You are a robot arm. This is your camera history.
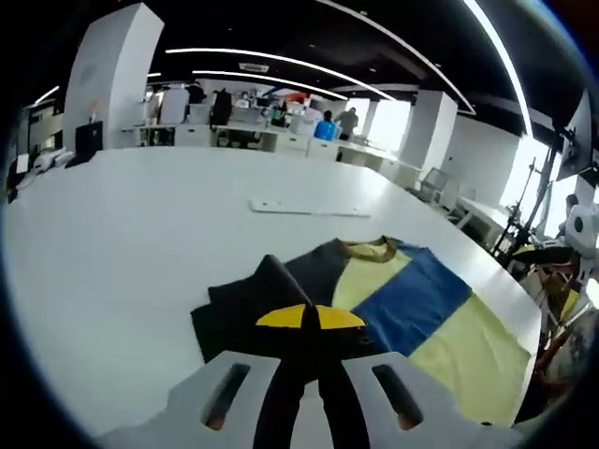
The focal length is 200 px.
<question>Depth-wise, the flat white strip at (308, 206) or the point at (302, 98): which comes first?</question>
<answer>The flat white strip at (308, 206)</answer>
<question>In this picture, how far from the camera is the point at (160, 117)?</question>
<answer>About 1.47 m</answer>
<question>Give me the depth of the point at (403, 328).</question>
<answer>About 0.20 m</answer>
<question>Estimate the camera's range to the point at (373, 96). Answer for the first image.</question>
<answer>About 5.33 m</answer>
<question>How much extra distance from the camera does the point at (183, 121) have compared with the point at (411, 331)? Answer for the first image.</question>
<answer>About 1.47 m</answer>
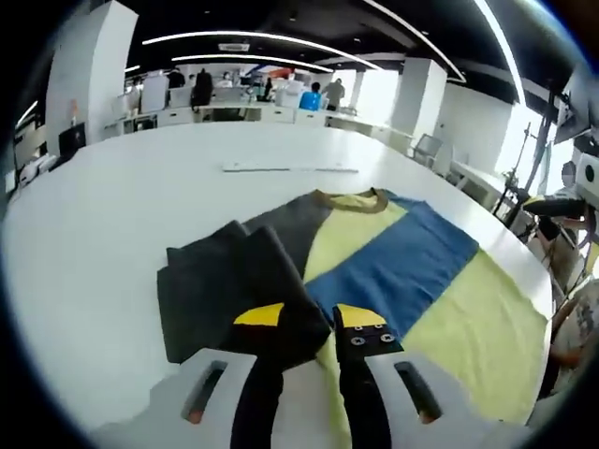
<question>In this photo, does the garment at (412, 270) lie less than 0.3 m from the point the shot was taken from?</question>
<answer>Yes</answer>
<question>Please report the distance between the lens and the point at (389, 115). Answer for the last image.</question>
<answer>About 4.32 m</answer>
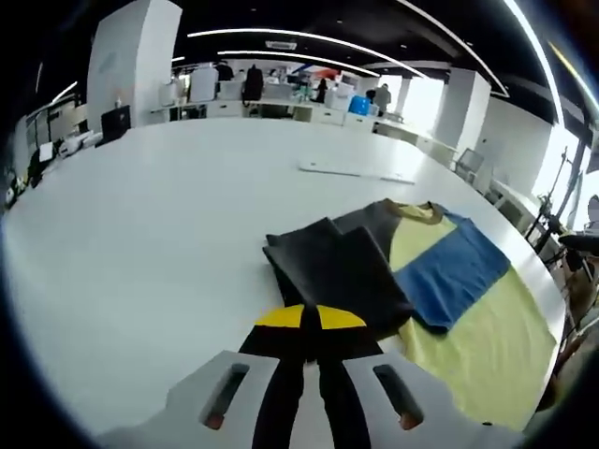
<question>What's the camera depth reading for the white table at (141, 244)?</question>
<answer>About 0.16 m</answer>
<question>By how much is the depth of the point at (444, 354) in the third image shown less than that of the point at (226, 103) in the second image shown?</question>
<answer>1.95 m</answer>
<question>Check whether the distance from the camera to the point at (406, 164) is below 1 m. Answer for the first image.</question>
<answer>No</answer>
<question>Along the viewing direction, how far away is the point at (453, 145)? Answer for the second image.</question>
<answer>About 3.49 m</answer>
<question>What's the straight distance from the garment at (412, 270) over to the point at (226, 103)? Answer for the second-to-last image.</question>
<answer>About 2.72 m</answer>
